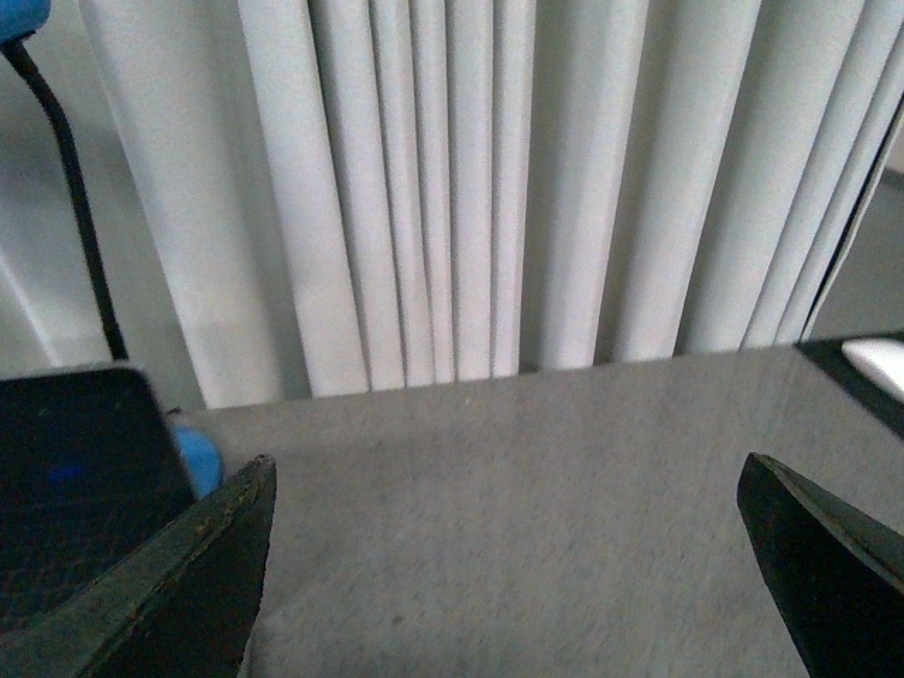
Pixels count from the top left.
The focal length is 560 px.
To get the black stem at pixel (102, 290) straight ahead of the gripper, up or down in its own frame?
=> It's down in the gripper's frame.
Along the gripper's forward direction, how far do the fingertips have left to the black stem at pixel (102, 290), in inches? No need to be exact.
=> Roughly 11 in.
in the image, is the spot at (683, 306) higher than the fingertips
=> Yes.
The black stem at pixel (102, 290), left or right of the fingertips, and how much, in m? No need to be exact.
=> That's 0.26 m left.
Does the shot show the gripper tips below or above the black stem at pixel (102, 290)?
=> In the shot, the gripper tips are below the black stem at pixel (102, 290).
